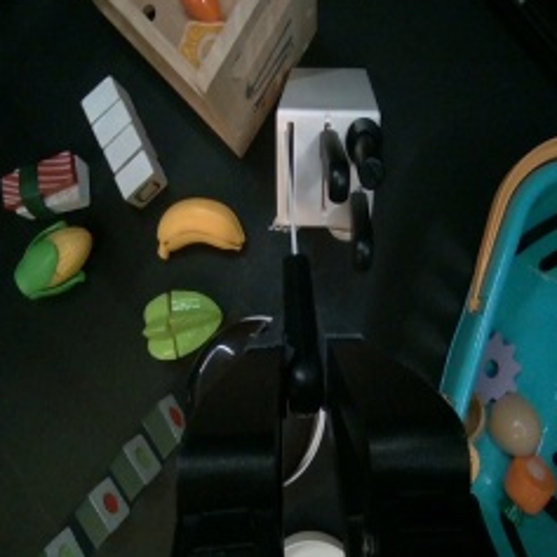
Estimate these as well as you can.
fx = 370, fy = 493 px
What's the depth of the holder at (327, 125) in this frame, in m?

Around 0.251 m.

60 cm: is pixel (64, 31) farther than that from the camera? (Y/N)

N

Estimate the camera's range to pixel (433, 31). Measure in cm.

Its depth is about 37.3 cm.

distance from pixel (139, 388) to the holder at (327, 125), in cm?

28.8 cm

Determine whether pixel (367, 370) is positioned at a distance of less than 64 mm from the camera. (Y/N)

N

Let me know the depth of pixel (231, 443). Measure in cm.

Roughly 7.4 cm.

